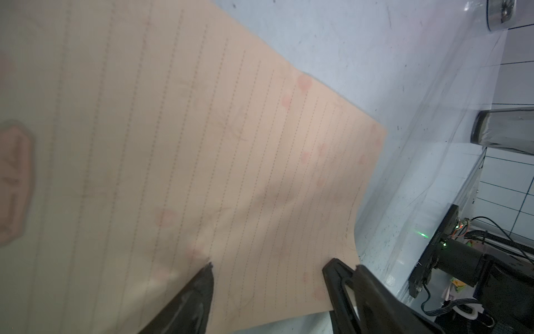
The side of the gripper that the sheet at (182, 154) is on is the left.
In gripper coordinates, the vertical delta from the gripper's pointing axis to the sheet is 5.9 cm up.
